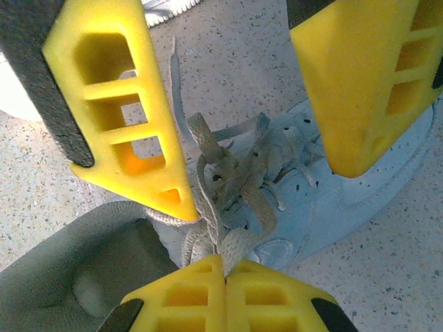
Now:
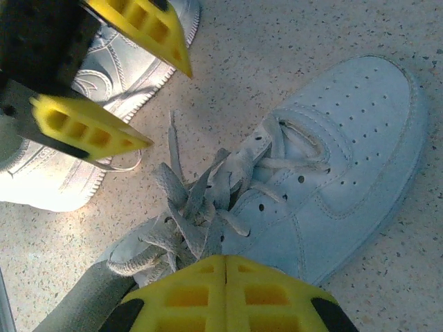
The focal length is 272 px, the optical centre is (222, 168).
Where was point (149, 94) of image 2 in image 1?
[162, 18]
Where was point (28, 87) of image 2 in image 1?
out of view
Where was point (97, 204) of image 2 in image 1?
hidden
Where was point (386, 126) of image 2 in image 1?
[407, 145]
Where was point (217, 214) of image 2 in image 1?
[265, 184]
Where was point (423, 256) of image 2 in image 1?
[379, 251]
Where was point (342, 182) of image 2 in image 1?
[360, 183]
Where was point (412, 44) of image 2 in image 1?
hidden
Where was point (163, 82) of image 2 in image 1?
[181, 11]
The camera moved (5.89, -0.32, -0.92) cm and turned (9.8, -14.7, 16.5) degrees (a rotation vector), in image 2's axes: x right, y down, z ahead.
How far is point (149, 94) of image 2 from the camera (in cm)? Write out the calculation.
In image 1: (162, 18)
Lens distortion: small
Without the rotation = (162, 18) rotated by (-9.8, 14.7, -16.5) degrees = (204, 89)
Parallax in x = 204 - 149 = 55 px
Pixels from centre = 204 - 222 = -18 px
Depth = (focal length * move right - pixels from centre * move ahead) / parallax = (272 * 5.89 - (-18) * (-0.92)) / 55 = (1602.08 - 16.56) / 55 = 1585.52 / 55 = 28.8 cm
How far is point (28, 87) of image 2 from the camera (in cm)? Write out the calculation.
In image 1: out of view, so can't triangulate
Depth by eye ≈ 13.8 cm
